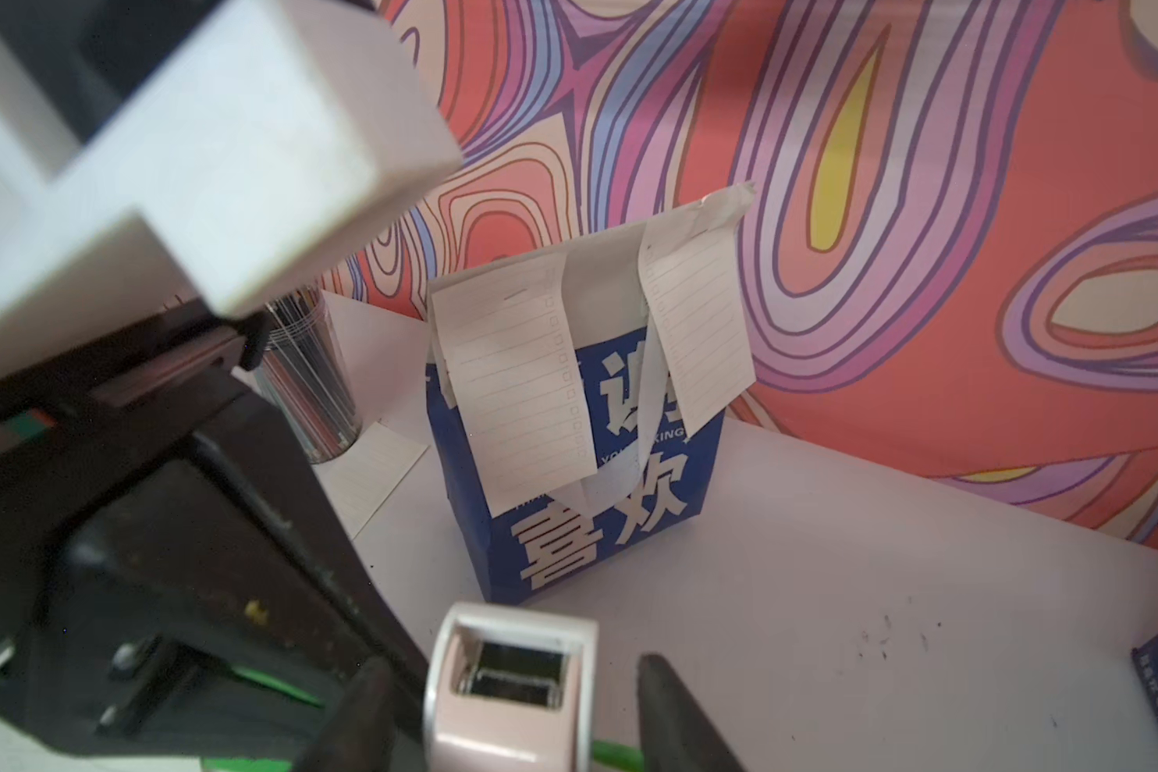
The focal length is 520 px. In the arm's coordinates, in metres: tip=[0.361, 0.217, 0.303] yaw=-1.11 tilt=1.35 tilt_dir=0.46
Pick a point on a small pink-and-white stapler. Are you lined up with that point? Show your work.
Small pink-and-white stapler: pixel (509, 738)
Spot straight below the gripper: (522, 704)
Error right in the image ≈ -0.003 m
Error up in the image ≈ -0.005 m
Image right, in the arm's axes = (cos(yaw), sin(yaw)) = (cos(-1.11), sin(-1.11)) = (0.445, -0.896)
Image up, in the arm's axes = (-sin(yaw), cos(yaw)) = (0.896, 0.445)
Move = error right × image right + error up × image up = -0.003 × (0.445, -0.896) + (-0.005) × (0.896, 0.445) = (-0.006, 0.000) m
Target = tip + move = (0.361, 0.217) + (-0.006, 0.000) = (0.355, 0.217) m
Length of the move = √((-0.006)² + 0.000²) = 0.006 m
Lined up (within 0.02 m)? 0.006 < 0.02, so yes
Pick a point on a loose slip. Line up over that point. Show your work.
Loose slip: pixel (382, 471)
Spot straight below the gripper: (522, 704)
Error right in the image ≈ -0.134 m
Error up in the image ≈ 0.303 m
Image right, in the arm's axes = (cos(yaw), sin(yaw)) = (cos(-1.11), sin(-1.11)) = (0.445, -0.896)
Image up, in the arm's axes = (-sin(yaw), cos(yaw)) = (0.896, 0.445)
Move = error right × image right + error up × image up = -0.134 × (0.445, -0.896) + 0.303 × (0.896, 0.445) = (0.212, 0.255) m
Target = tip + move = (0.361, 0.217) + (0.212, 0.255) = (0.573, 0.472) m
Length of the move = √(0.212² + 0.255²) = 0.332 m
Lined up before the move (within 0.02 m)? 0.332 ≥ 0.02, so no
